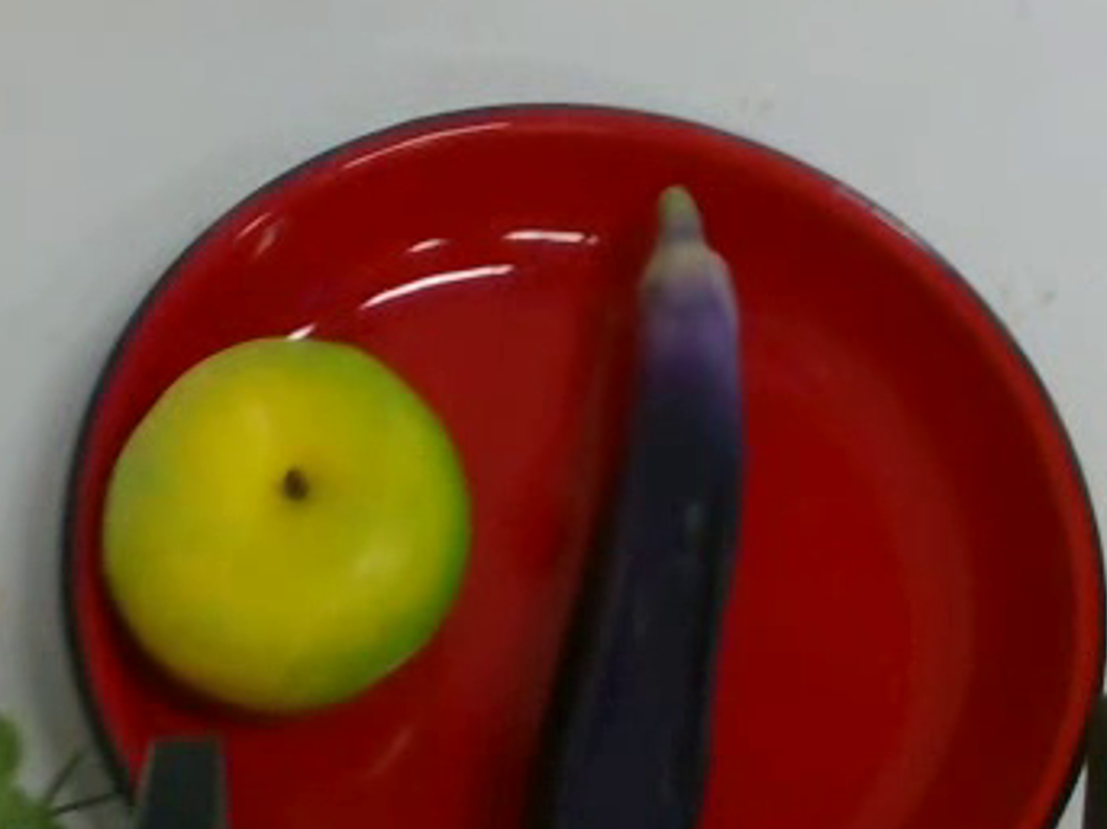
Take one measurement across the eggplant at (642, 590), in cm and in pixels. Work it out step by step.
Actual size: about 3.2 cm
Edge pixels: (584, 581), (725, 604)
Size in the image = sqrt((725 - 584)^2 + (604 - 581)^2) = 143 px
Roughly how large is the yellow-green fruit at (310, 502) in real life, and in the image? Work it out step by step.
Actual size: about 8.0 cm
Edge pixels: (154, 658), (415, 398)
Size in the image = sqrt((415 - 154)^2 + (658 - 398)^2) = 368 px
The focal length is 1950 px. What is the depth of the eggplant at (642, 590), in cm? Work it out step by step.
Distance = focal length * actual size / size in the image = 1950 * 3.2 / 143 = 43.6 cm
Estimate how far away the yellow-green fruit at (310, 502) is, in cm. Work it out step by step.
Distance = focal length * actual size / size in the image = 1950 * 8.0 / 368 = 42.4 cm
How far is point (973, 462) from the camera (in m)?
0.48
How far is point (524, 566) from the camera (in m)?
0.48
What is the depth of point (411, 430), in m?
0.42
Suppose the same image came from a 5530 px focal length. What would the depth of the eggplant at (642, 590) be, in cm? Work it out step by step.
Distance = focal length * actual size / size in the image = 5530 * 3.2 / 143 = 123.7 cm
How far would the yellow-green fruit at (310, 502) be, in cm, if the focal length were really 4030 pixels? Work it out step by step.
Distance = focal length * actual size / size in the image = 4030 * 8.0 / 368 = 87.6 cm
